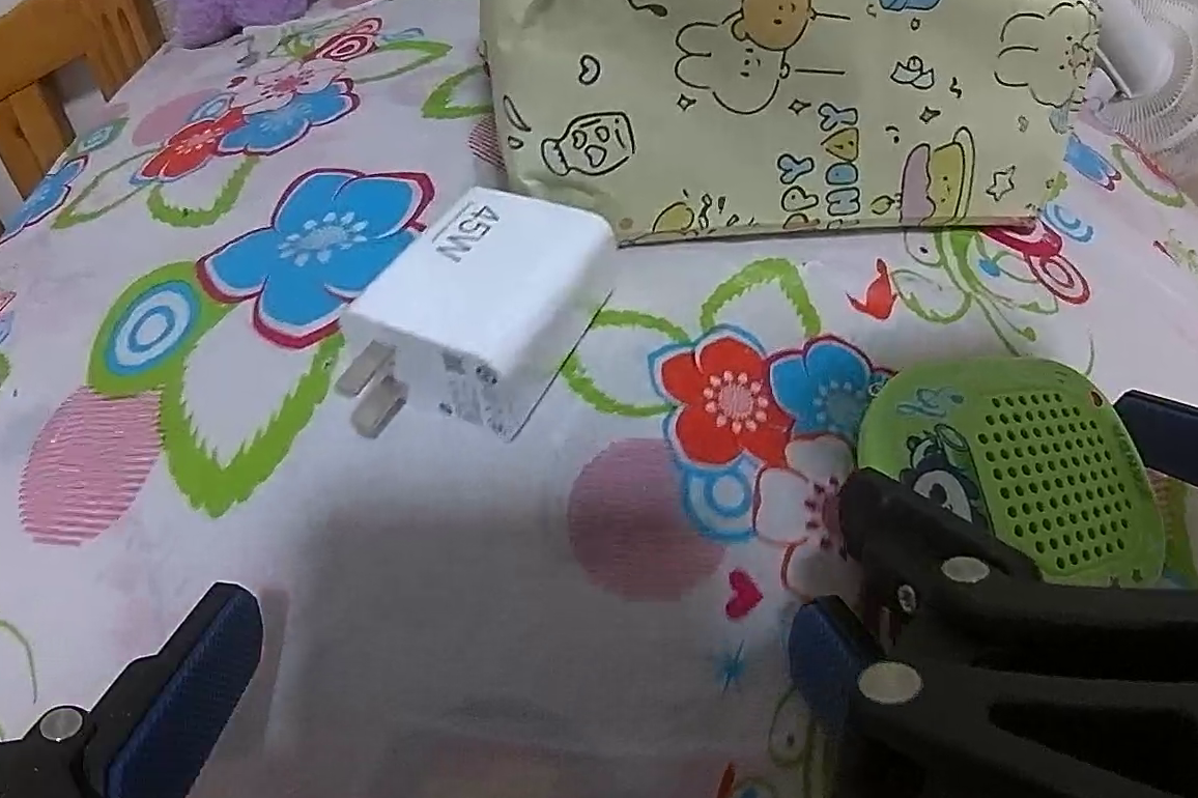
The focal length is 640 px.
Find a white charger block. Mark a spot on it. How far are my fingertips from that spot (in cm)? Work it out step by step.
Where the fingertips would meet: pixel (519, 575), depth ≈ 13.1 cm
White charger block: pixel (472, 322), depth ≈ 13.6 cm
Ahead = object depth - fingertip depth = 13.6 - 13.1 = 0.5 cm
Right of the fingertips ≈ -1.0 cm
Down from the fingertips ≈ -5.3 cm
Distance = √(ahead² + right² + down²) = √(0.5² + (-1.0)² + (-5.3)²) = 5.4 cm
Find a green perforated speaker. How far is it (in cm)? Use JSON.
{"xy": [1013, 444], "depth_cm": 11.5}
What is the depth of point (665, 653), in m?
0.11
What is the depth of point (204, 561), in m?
0.13
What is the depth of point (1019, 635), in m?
0.06
